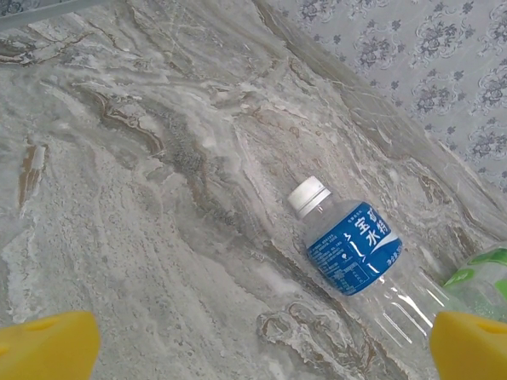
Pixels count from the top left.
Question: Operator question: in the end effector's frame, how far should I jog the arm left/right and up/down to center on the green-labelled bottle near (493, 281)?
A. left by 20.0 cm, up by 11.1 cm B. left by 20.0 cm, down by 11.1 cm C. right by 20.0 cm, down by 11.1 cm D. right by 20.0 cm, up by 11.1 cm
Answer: C.

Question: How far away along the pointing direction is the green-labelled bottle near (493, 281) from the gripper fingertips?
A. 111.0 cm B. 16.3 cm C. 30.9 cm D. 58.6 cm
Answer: B.

